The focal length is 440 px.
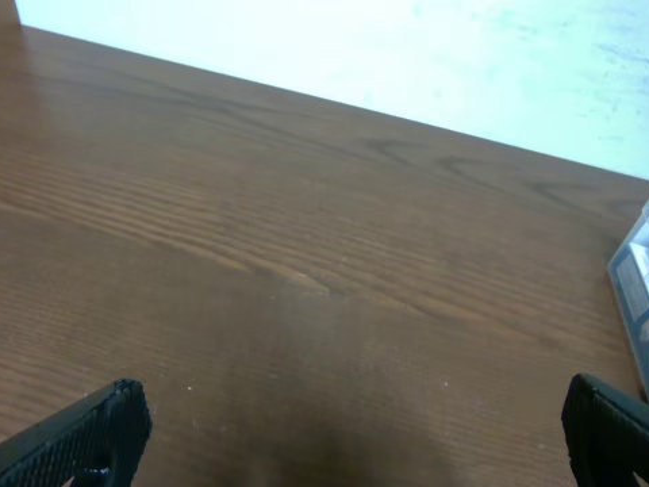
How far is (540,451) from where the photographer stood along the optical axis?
257mm

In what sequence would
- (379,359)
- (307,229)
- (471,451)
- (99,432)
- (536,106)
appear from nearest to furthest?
(99,432) < (471,451) < (379,359) < (307,229) < (536,106)

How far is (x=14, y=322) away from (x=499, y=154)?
1.728 ft

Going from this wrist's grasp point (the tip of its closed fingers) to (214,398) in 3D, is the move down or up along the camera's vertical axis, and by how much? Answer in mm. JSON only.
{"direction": "down", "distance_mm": 55}

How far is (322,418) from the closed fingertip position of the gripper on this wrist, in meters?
0.173

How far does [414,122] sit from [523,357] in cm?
37.4

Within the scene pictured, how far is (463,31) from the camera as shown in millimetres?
511

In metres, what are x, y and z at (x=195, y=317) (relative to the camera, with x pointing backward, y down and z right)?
(-0.296, 0.049, -0.085)

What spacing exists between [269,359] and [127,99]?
0.385 meters

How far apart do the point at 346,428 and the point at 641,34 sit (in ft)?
1.745

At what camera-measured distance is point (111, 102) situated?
1.645ft

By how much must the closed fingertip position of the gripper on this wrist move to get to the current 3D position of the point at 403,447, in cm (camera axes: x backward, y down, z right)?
(-15.3, 8.2, 4.2)

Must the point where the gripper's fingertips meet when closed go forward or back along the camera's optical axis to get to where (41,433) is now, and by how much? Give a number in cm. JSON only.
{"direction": "back", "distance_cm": 2.5}

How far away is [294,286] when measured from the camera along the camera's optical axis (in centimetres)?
33.0

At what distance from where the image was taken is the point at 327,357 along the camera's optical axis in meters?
0.287

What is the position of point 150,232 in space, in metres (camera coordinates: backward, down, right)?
(-0.352, -0.009, -0.136)

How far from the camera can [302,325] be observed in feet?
0.995

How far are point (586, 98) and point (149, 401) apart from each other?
1.876 ft

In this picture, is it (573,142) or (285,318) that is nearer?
(285,318)

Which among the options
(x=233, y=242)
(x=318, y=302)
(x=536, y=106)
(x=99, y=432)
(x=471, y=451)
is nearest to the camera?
(x=99, y=432)

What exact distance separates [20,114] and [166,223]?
0.232 meters

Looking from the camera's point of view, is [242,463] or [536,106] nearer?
[242,463]

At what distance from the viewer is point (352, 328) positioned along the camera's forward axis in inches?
12.15

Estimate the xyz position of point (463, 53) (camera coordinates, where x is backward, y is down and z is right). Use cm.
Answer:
(-52.6, -23.2, 16.9)

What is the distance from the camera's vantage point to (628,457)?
71 millimetres

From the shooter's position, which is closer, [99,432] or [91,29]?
[99,432]

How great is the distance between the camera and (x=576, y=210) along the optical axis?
0.481 meters
